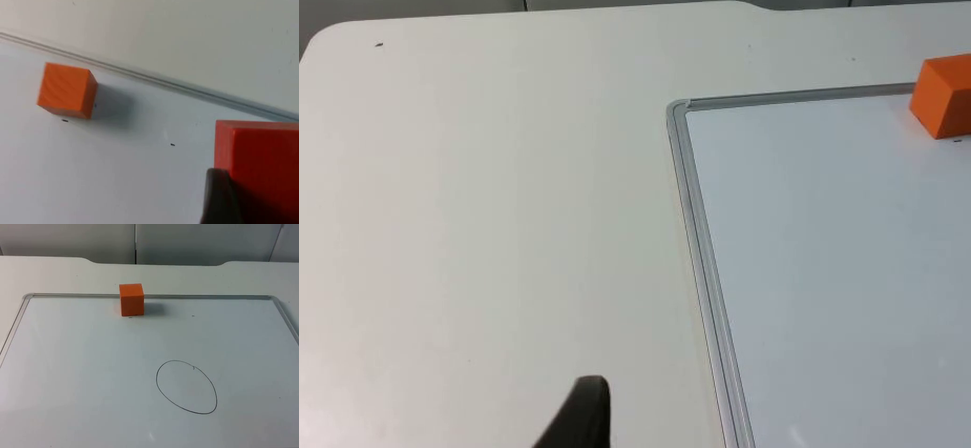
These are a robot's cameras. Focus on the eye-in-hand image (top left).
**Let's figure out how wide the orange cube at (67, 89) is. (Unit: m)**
about 0.066 m

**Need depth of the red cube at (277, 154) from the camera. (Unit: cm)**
about 10.5 cm

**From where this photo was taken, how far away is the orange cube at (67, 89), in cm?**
about 35.9 cm

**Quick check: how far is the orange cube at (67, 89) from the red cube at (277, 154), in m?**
about 0.296 m

